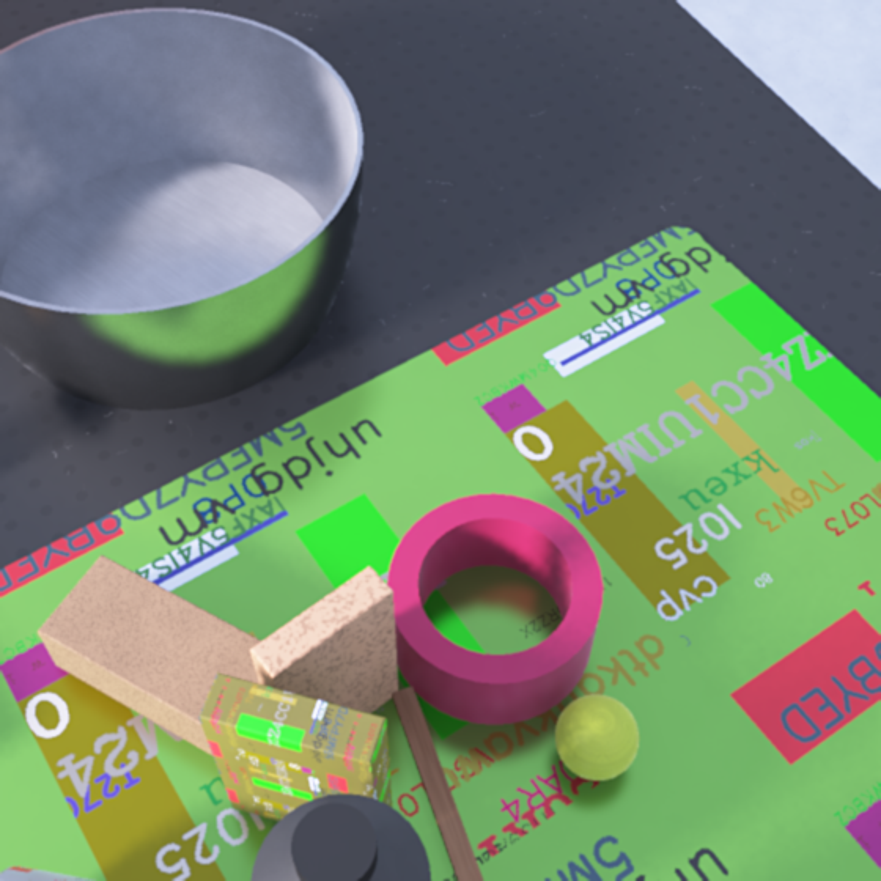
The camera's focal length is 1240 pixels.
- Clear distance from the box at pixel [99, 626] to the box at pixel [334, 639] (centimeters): 0.7
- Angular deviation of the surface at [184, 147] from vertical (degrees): 20
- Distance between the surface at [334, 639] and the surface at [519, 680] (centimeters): 9.8
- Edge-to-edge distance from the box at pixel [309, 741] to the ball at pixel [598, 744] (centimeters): 8.1
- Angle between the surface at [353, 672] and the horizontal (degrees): 90
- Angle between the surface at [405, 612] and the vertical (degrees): 90
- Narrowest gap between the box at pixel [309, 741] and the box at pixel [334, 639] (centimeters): 0.5
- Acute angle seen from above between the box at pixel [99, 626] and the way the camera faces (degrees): 61
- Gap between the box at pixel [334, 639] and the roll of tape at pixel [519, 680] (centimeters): 0.7
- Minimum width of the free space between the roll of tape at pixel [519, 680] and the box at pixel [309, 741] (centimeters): 5.4
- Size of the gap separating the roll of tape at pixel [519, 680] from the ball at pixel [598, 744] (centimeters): 1.0
